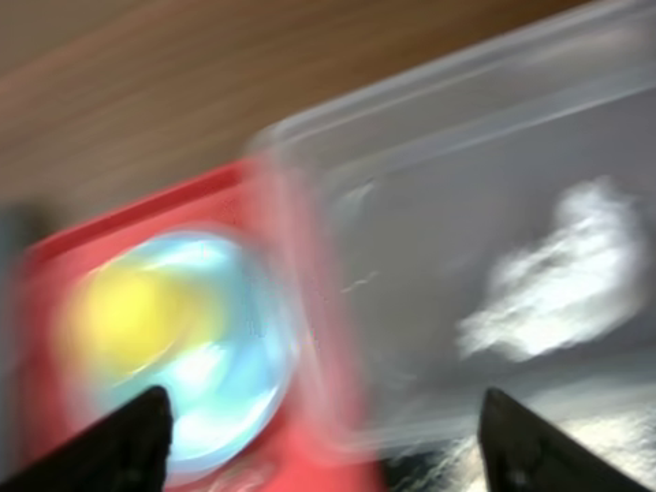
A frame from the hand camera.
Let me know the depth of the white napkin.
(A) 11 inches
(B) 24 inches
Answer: A
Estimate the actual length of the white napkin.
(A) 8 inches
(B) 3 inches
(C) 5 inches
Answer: C
